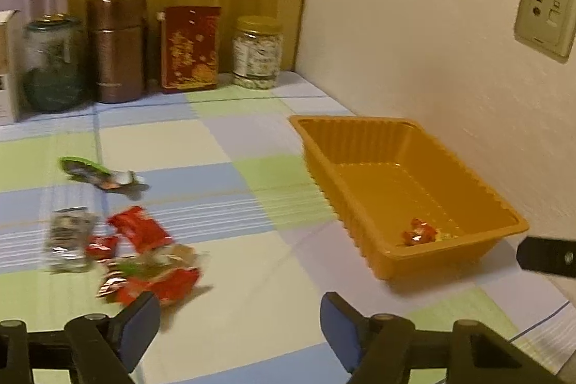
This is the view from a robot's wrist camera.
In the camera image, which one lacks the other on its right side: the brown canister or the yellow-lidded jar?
The yellow-lidded jar.

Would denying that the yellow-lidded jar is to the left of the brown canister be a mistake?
No.

